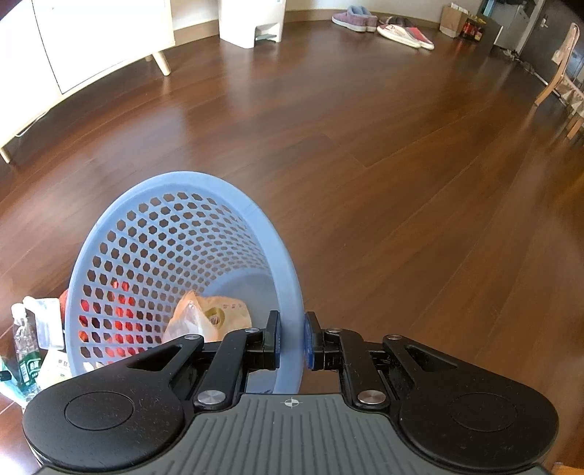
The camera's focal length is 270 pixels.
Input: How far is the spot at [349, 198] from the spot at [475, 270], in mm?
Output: about 287 mm
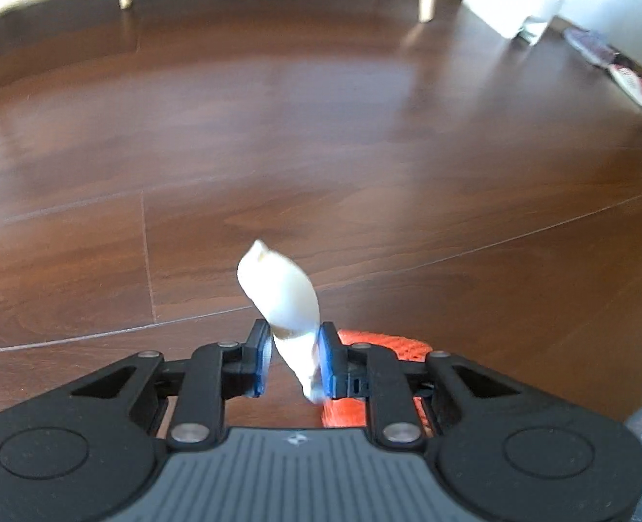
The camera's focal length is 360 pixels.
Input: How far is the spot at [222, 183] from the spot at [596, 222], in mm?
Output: about 598 mm
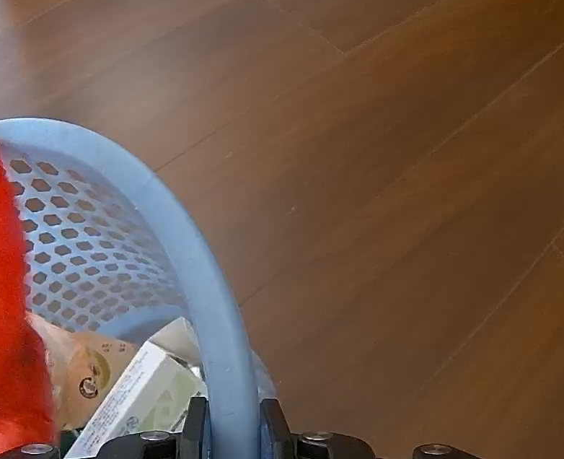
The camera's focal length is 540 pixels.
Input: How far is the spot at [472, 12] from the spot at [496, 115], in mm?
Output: about 168 mm
